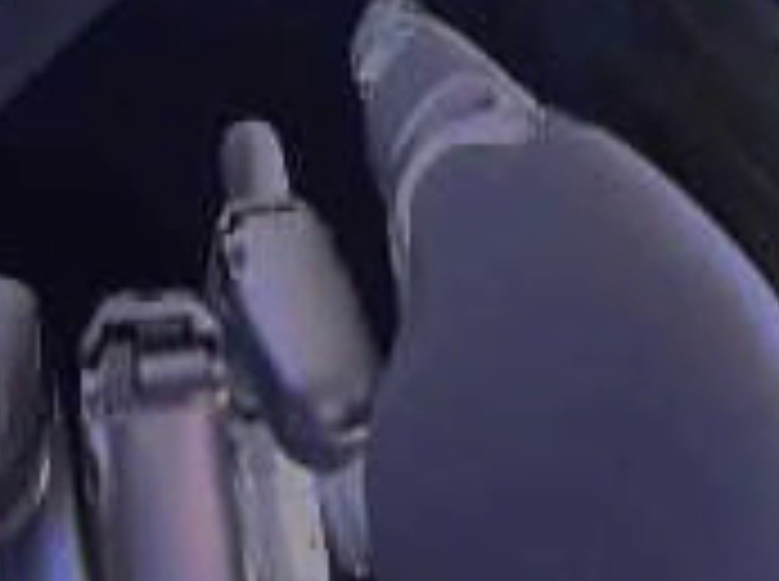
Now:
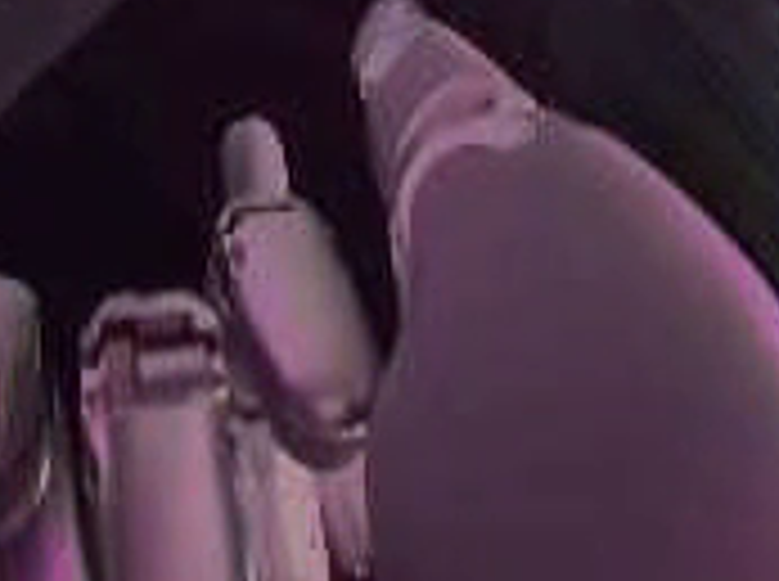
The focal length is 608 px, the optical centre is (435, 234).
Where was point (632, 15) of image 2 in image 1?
[627, 14]
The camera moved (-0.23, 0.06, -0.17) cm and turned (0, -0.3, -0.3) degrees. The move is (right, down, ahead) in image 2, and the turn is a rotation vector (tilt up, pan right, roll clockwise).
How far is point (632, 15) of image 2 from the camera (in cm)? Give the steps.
In image 1: (627, 14)
Lens distortion: too large to triangulate
Depth ≈ 150.3 cm
